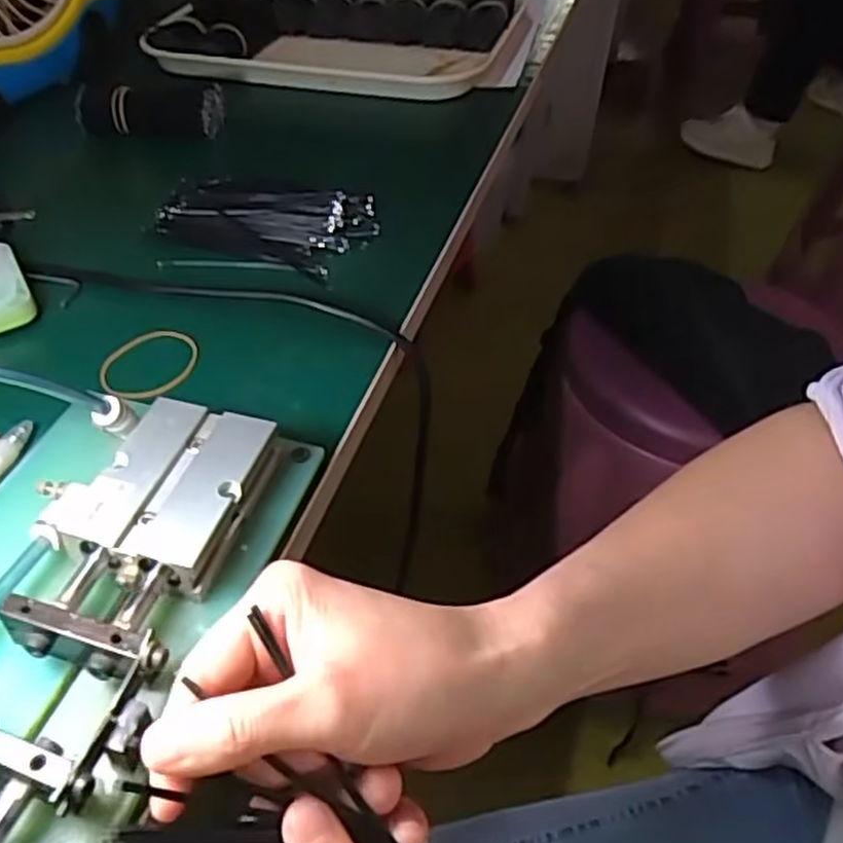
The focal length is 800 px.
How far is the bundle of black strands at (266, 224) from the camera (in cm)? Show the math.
Endpoints: (154, 221), (376, 238)
Real size ≈ 13.3 cm
Apparent size = √((376 - 154)² + (238 - 221)²) = 223 px
Distance = focal length · real size / apparent size = 800 · 13.3 / 223 = 47.7 cm
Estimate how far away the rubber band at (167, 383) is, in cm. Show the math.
Endpoints: (101, 388), (197, 341)
Real size ≈ 5.3 cm
Apparent size = √((197 - 101)² + (388 - 341)²) = 107 px
Distance = focal length · real size / apparent size = 800 · 5.3 / 107 = 39.6 cm
